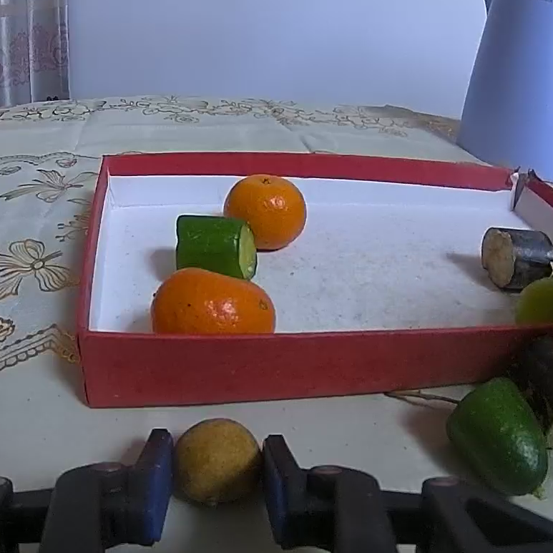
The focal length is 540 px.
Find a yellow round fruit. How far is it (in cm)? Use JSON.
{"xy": [217, 451], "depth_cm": 14.2}
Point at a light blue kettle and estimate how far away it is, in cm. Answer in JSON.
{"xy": [531, 96], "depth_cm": 45.6}
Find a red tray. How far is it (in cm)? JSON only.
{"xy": [129, 364], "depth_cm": 17.5}
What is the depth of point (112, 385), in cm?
18.0
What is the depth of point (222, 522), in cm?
14.7
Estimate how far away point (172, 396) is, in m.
0.19
